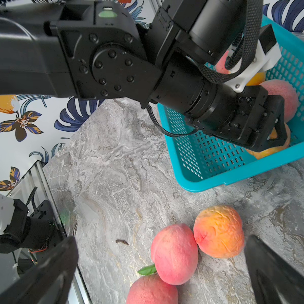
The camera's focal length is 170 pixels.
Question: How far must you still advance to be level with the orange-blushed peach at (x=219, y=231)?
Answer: 100mm

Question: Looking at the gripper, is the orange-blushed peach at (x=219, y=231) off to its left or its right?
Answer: right

